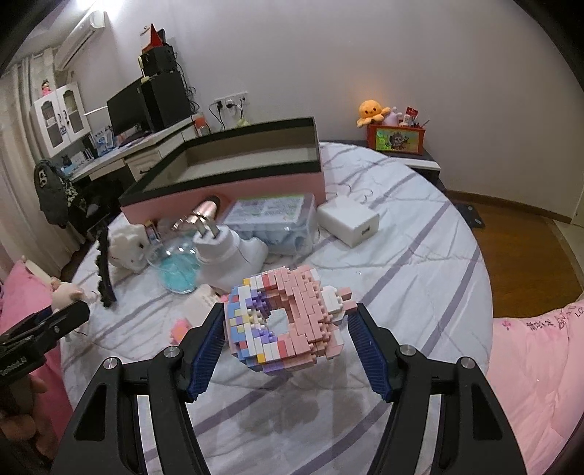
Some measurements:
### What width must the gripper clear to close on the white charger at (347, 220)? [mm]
56 mm

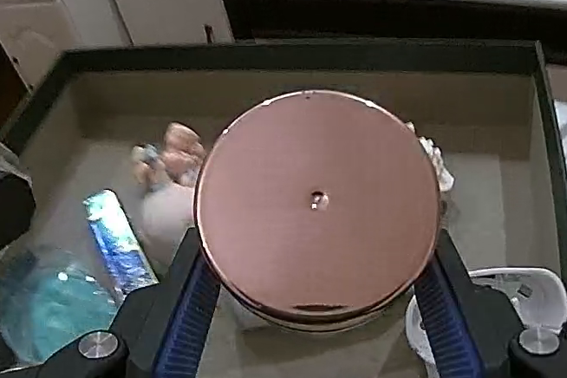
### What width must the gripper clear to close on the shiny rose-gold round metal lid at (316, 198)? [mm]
46 mm

